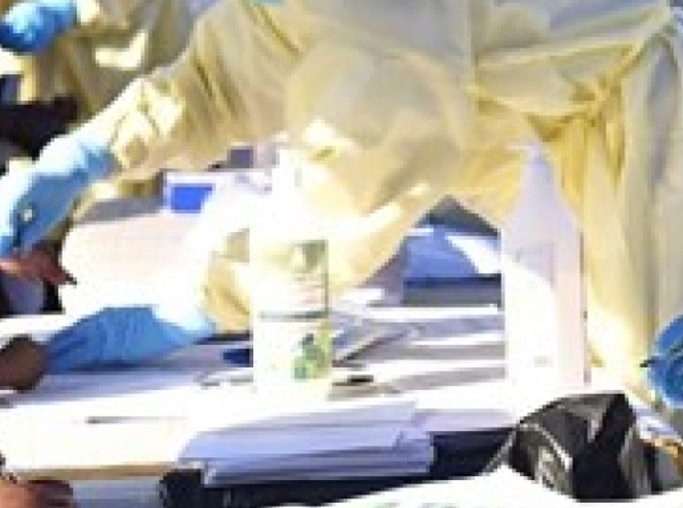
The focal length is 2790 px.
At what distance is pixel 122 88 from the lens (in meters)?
6.47

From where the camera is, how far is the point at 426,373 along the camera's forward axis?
322 centimetres

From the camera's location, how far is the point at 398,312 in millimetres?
3695

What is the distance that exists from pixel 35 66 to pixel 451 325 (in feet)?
10.2

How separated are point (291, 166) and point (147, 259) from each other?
0.74m

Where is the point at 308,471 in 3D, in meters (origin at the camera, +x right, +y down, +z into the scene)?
(-0.03, 0.21, 2.74)

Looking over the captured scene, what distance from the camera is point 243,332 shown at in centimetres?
352

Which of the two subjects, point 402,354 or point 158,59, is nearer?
point 402,354

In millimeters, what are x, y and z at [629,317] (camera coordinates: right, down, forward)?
(363, 80, 3523)

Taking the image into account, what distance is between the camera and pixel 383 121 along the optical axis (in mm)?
3277

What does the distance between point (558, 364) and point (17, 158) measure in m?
2.93

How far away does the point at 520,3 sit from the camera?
3.41 m

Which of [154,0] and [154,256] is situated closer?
[154,256]

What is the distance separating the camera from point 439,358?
3323 mm

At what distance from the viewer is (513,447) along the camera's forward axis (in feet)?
8.55

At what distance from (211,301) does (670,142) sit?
2.10 ft

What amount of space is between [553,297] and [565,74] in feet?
1.93

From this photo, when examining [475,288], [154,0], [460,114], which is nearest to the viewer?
[460,114]

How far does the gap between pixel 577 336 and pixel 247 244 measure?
1.82ft

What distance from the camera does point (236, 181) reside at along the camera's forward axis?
4586 millimetres

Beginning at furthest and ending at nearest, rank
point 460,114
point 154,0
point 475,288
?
point 154,0, point 475,288, point 460,114

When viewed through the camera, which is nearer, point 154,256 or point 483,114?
point 483,114

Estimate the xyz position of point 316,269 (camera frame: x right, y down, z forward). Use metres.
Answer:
(-0.03, 0.02, 2.98)
